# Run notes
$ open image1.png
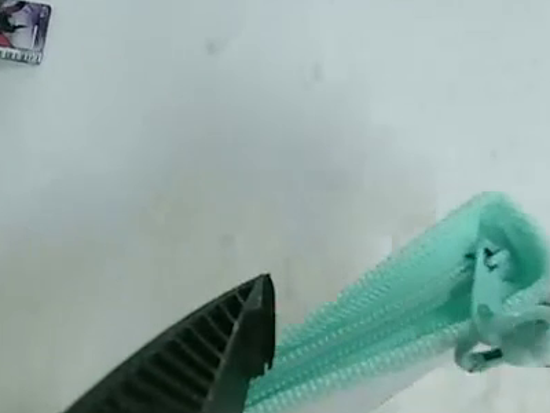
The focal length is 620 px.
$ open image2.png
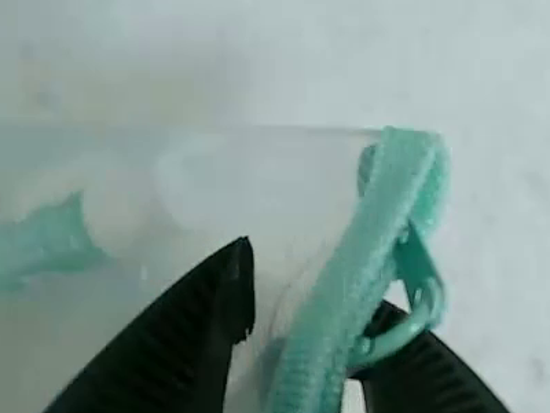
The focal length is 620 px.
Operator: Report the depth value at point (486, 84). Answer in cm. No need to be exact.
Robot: Somewhere near 18 centimeters.
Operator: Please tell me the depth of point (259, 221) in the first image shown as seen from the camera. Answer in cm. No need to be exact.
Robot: The camera is 37 centimeters from point (259, 221) in the first image shown.
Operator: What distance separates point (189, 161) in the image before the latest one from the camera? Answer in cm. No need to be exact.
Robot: Looks like 40 centimeters.
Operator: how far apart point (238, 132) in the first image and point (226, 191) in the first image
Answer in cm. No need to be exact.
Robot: ~4 centimeters
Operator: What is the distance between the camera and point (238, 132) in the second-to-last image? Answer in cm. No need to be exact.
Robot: About 39 centimeters.
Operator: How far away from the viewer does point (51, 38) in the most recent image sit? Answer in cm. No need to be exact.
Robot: Approximately 19 centimeters.
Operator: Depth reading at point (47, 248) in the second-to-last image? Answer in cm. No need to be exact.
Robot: Roughly 40 centimeters.
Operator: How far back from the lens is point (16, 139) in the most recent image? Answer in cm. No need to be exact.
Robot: The camera is 19 centimeters from point (16, 139) in the most recent image.
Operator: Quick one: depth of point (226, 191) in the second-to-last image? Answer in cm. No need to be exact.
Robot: 38 centimeters or so.
